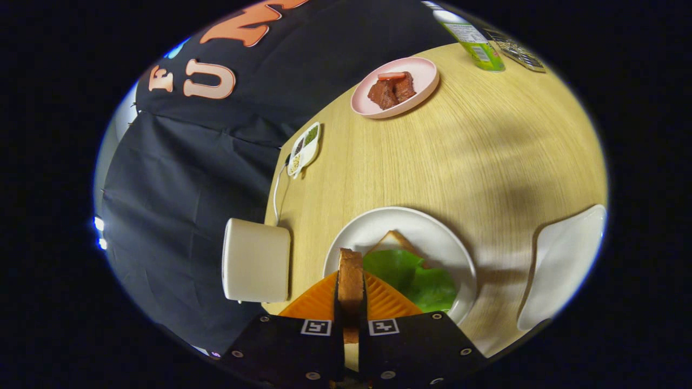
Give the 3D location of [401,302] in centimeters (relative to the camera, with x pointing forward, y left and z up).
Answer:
(8.9, -3.1, -7.1)

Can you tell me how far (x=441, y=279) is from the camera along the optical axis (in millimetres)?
129

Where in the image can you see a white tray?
(561, 259)

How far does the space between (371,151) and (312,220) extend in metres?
0.192

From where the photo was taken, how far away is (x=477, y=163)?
0.495ft

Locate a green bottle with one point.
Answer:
(479, 46)

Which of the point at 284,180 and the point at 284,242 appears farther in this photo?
the point at 284,180

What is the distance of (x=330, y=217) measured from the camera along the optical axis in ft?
1.026

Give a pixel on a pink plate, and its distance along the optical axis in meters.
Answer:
(419, 100), 0.205 meters

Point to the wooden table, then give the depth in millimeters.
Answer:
[476, 151], 153 millimeters

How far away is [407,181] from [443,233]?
95 mm

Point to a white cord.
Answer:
[275, 208]

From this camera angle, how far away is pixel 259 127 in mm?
813

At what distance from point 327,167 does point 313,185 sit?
59 mm

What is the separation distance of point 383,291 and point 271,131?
102.4 centimetres

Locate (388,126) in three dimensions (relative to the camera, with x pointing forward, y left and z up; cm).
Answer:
(26.7, -6.4, 14.3)

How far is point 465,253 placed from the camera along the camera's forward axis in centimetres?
12.1

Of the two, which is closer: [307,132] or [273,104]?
[307,132]

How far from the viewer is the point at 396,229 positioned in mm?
194

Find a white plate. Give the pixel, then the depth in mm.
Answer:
(378, 227), 214 mm

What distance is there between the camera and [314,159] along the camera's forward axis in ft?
1.405

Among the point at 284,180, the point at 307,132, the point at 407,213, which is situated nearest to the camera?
the point at 407,213

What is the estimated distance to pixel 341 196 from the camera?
1.000 feet
